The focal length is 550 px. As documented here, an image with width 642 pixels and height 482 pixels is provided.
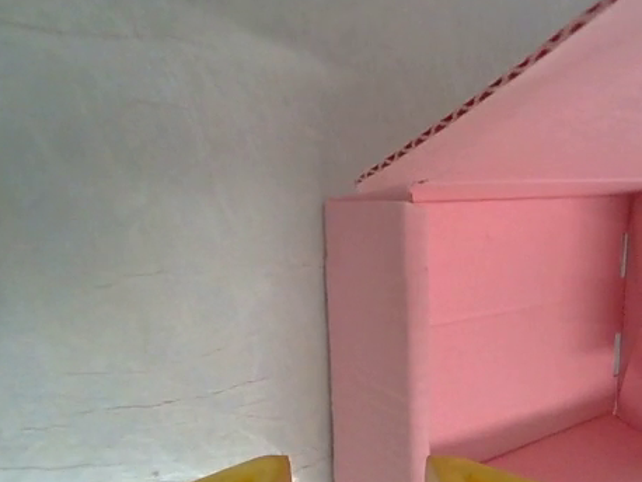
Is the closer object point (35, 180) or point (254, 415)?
point (35, 180)

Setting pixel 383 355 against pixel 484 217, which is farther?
pixel 484 217

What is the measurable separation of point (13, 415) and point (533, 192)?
6.35 inches

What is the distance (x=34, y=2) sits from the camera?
0.406 feet

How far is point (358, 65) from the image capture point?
0.162 meters

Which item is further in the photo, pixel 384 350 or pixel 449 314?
pixel 449 314

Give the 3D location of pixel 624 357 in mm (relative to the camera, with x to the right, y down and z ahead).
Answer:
(131, 50, 226)

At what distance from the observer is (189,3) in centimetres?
13.9

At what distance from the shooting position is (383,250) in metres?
0.134

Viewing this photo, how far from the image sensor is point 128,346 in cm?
13.9

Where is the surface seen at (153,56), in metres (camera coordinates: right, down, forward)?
(-0.040, -0.044, 0.136)

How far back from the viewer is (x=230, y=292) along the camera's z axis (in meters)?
0.150

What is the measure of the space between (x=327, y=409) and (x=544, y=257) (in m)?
0.104

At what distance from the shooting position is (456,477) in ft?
0.250

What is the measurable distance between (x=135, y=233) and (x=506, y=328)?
0.136 meters

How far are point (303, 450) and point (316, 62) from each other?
0.375 feet

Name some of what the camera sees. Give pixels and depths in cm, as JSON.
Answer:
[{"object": "box", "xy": [376, 360], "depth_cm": 14.2}]

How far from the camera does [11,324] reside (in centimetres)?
12.6
